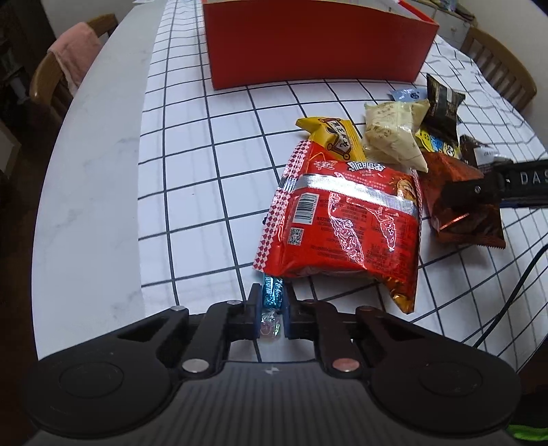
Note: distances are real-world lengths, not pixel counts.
Query: Calculate the distance from the spot at pixel (283, 358) to the spot at pixel (106, 86). No need to be exact.
Result: 39 centimetres
Query: Quick one: depth of the spot at pixel (154, 303)? No need to be exact.
Result: 16 centimetres
Query: Range to the spot at pixel (106, 86)? No need to be exact.
Result: 27 centimetres
Query: I want the one farther from the camera, the spot at pixel (396, 215) or the spot at pixel (416, 120).
Result: the spot at pixel (416, 120)
Query: From where this photo was taken, how far away is the spot at pixel (402, 33)? No need to be exact.
Result: 20 centimetres
